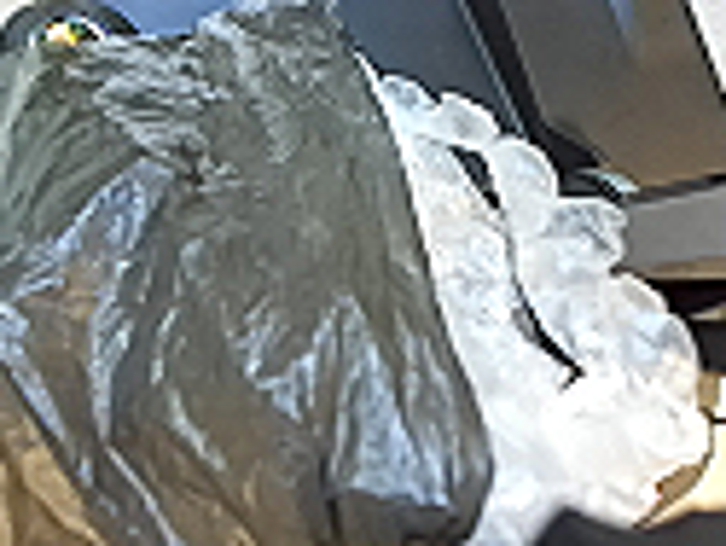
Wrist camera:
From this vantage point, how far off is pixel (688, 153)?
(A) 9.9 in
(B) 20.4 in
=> B
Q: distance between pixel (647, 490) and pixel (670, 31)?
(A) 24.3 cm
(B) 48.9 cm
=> B
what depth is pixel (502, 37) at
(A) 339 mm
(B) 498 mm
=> B
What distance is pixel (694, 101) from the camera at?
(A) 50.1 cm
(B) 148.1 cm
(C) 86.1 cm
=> A
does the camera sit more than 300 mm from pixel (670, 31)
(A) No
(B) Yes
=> B
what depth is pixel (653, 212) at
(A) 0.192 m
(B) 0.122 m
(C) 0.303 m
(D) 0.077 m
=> A
